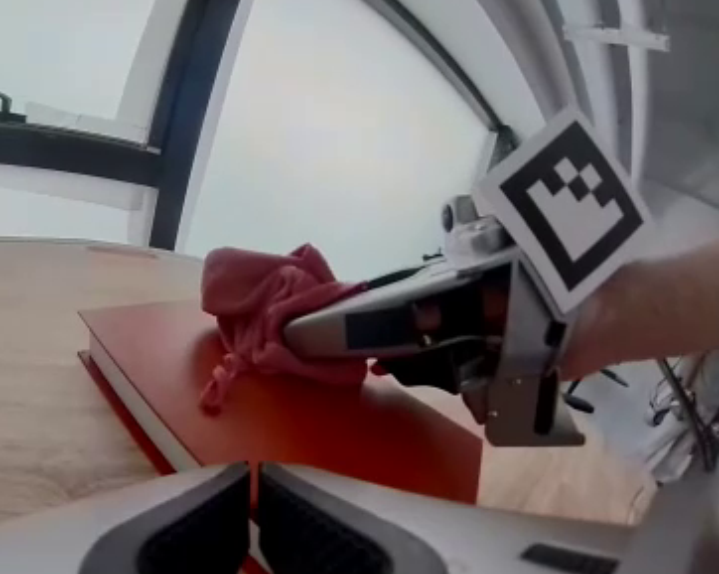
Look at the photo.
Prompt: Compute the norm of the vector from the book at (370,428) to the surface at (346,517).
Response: ~3.8 inches.

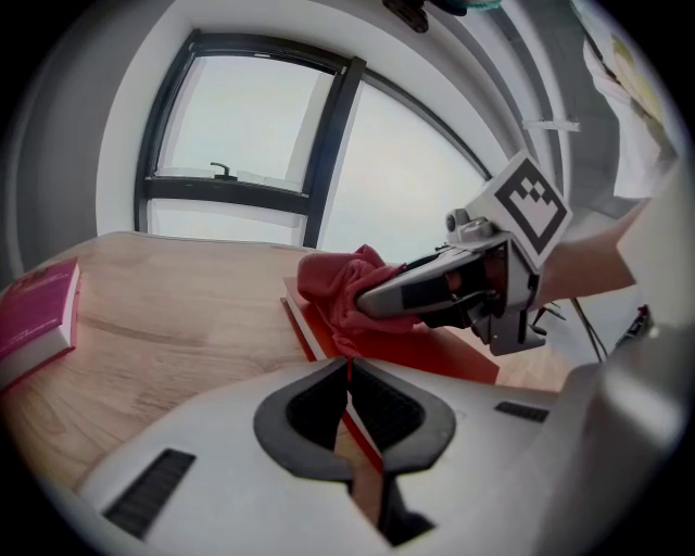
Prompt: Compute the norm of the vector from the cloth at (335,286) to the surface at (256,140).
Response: ~36.2 inches.

